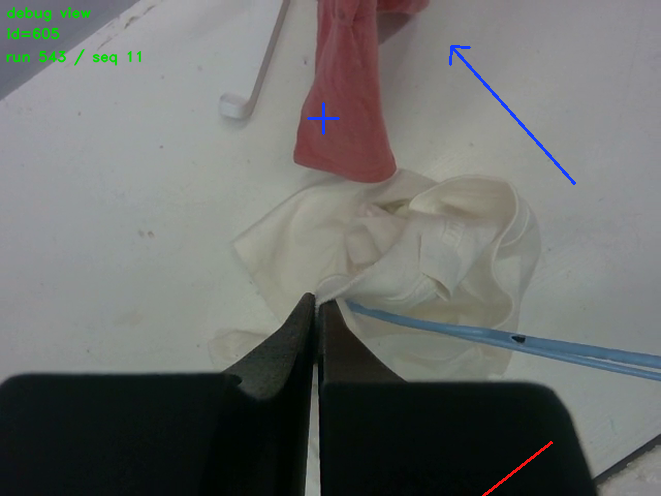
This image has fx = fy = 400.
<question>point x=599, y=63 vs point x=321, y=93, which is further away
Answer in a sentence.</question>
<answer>Point x=599, y=63 is the more distant one.</answer>
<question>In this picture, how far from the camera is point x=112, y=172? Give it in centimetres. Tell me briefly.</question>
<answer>Estimated at 45.3 centimeters.</answer>
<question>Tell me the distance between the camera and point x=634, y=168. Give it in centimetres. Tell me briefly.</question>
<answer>40.5 centimeters.</answer>
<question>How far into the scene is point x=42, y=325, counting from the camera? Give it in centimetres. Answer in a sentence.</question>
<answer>That's 44.6 centimeters.</answer>
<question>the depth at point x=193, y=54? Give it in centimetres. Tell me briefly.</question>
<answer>Close to 45.6 centimeters.</answer>
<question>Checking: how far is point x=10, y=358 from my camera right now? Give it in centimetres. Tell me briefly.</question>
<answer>Roughly 44.6 centimeters.</answer>
